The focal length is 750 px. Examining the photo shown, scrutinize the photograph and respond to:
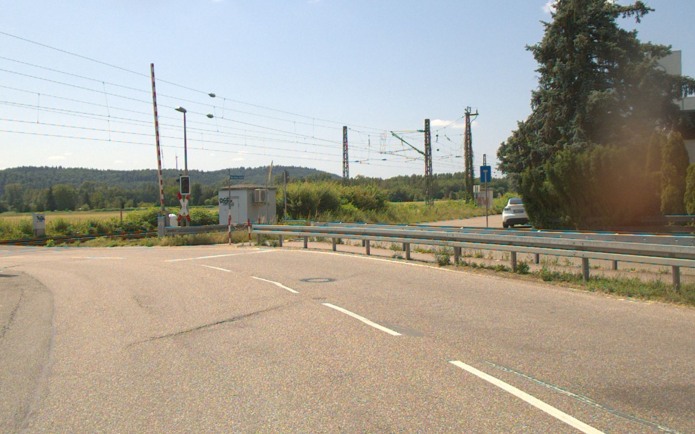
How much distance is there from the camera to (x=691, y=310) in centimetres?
1047

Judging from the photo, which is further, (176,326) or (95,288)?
(95,288)

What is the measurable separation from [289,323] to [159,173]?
2348 centimetres

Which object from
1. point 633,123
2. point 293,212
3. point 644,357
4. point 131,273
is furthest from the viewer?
point 293,212

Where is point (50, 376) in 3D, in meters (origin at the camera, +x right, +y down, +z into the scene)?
(-2.72, 1.40, 6.80)

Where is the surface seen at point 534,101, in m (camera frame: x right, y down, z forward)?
(7.74, -4.54, 31.11)

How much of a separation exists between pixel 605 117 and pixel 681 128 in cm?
378

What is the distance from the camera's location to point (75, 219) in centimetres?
5952

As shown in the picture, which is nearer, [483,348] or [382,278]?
[483,348]

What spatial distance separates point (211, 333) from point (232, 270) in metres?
8.63

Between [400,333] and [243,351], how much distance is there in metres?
1.95

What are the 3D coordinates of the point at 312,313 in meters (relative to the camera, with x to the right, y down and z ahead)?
(-0.49, 1.28, 10.49)

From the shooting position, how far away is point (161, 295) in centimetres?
1318

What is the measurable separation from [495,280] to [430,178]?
2292 inches

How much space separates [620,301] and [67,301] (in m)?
8.83

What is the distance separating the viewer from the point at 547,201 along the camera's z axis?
27.7m

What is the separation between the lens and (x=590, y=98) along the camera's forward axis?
1082 inches

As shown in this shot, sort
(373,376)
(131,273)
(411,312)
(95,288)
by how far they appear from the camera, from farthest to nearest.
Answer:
(131,273), (95,288), (411,312), (373,376)

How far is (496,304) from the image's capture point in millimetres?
11270

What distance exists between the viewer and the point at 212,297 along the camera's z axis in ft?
41.3

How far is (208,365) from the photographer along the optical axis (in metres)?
7.28

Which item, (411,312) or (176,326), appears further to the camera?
(411,312)

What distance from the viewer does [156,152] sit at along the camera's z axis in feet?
105
